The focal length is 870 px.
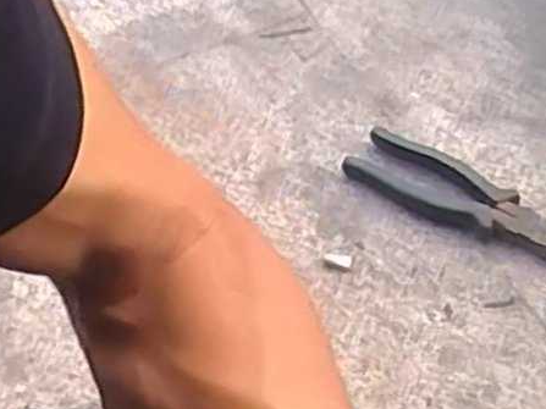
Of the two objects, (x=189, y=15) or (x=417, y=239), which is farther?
(x=189, y=15)

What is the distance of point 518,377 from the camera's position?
539mm

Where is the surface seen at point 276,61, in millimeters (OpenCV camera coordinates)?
(4, -124, 769)

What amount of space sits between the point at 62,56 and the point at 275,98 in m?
0.482

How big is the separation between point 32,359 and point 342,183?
0.251 metres

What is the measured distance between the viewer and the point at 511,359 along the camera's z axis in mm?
548

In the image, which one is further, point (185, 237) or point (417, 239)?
point (417, 239)

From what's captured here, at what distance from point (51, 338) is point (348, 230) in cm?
21.7

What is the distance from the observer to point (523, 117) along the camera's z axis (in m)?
0.686

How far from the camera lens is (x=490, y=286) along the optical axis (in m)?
0.585

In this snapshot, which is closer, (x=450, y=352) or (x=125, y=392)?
(x=125, y=392)

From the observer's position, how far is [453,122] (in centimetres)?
69.3

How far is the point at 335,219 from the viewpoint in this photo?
646mm

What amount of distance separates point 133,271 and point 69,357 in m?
0.311

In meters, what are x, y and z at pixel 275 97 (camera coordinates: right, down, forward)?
(0.003, -0.090, 0.744)

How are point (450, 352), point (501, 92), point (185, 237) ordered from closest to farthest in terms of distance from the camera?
point (185, 237), point (450, 352), point (501, 92)

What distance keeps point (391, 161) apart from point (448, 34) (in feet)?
0.538

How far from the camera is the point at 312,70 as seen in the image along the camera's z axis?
764 millimetres

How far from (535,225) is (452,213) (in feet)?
0.196

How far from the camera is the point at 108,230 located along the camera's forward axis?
0.286 m

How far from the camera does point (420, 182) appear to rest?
25.28 inches

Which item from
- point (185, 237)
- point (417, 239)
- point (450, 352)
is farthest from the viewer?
point (417, 239)

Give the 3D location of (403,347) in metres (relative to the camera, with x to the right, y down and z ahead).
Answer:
(0.086, 0.094, 0.567)
